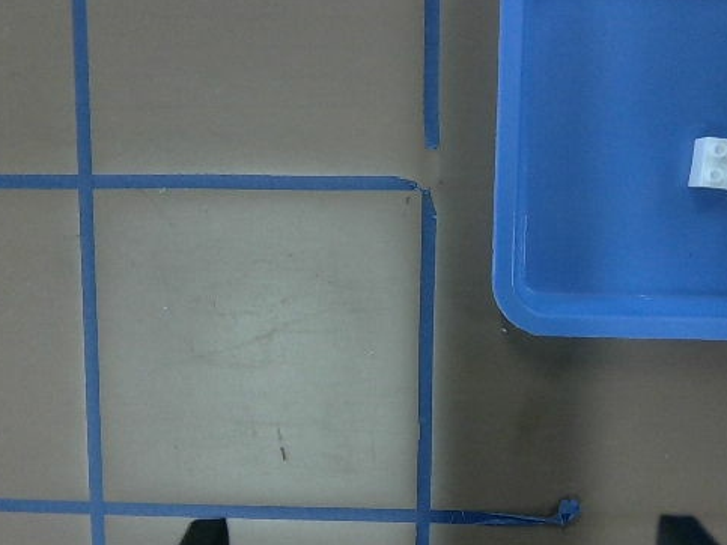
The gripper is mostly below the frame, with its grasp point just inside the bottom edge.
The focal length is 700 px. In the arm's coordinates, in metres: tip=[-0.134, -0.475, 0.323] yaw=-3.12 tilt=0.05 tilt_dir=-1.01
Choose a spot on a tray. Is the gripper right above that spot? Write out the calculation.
Tray: pixel (661, 30)
Going straight down, the gripper lands at: (426, 323)
Gap right in the picture ≈ 0.158 m
Gap up in the picture ≈ 0.194 m
Picture right, in the arm's axes = (cos(yaw), sin(yaw)) = (cos(-3.12), sin(-3.12)) = (-1.000, -0.022)
Picture up, in the arm's axes = (-sin(yaw), cos(yaw)) = (0.022, -1.000)
Move = gap right × picture right + gap up × picture up = 0.158 × (-1.000, -0.022) + 0.194 × (0.022, -1.000) = (-0.154, -0.197) m
New position = tip + move = (-0.134, -0.475) + (-0.154, -0.197) = (-0.288, -0.672) m
Length of the move = √((-0.154)² + (-0.197)²) = 0.250 m
Lined up (within 0.02 m)? 0.250 ≥ 0.02, so no
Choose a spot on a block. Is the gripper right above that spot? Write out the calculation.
Block: pixel (721, 158)
Going straight down, the gripper lands at: (426, 323)
Gap right in the picture ≈ 0.191 m
Gap up in the picture ≈ 0.108 m
Picture right, in the arm's axes = (cos(yaw), sin(yaw)) = (cos(-3.12), sin(-3.12)) = (-1.000, -0.022)
Picture up, in the arm's axes = (-sin(yaw), cos(yaw)) = (0.022, -1.000)
Move = gap right × picture right + gap up × picture up = 0.191 × (-1.000, -0.022) + 0.108 × (0.022, -1.000) = (-0.189, -0.112) m
New position = tip + move = (-0.134, -0.475) + (-0.189, -0.112) = (-0.323, -0.587) m
Length of the move = √((-0.189)² + (-0.112)²) = 0.220 m
Lined up (within 0.02 m)? 0.220 ≥ 0.02, so no
